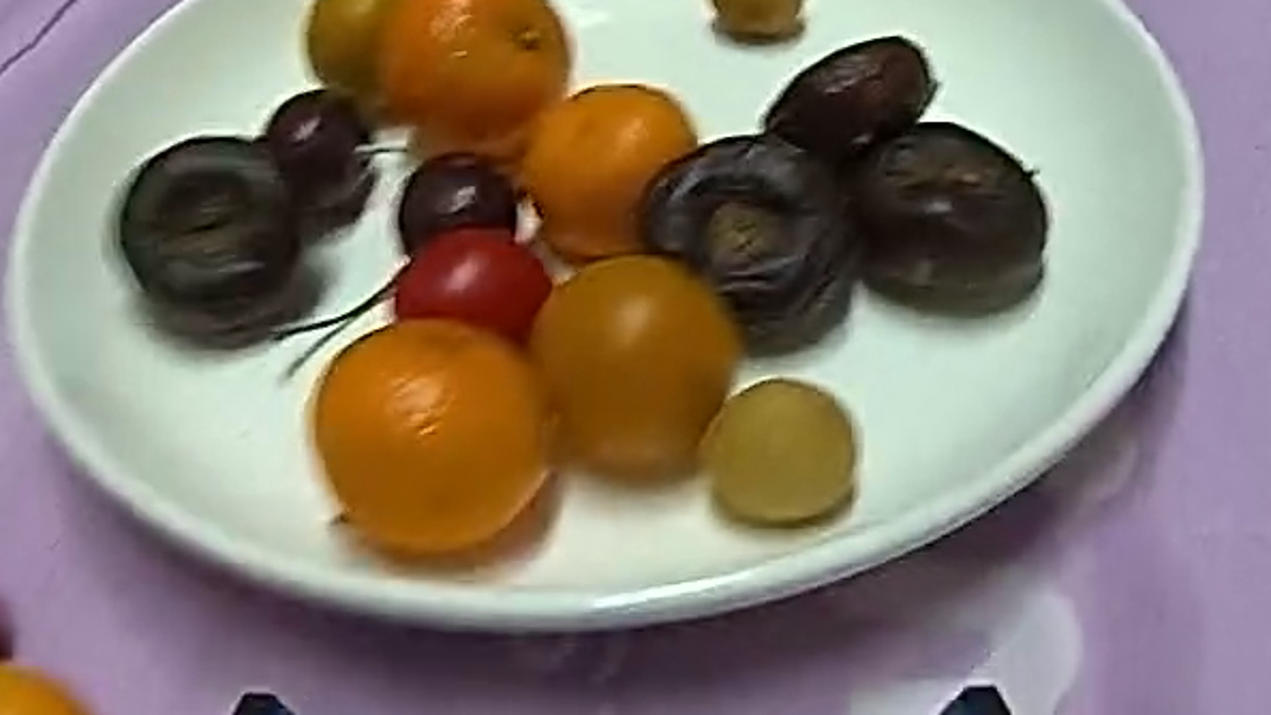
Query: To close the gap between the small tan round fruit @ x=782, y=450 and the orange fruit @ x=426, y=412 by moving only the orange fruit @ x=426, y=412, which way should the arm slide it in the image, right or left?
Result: right
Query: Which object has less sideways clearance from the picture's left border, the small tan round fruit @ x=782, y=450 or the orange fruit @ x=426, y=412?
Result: the orange fruit
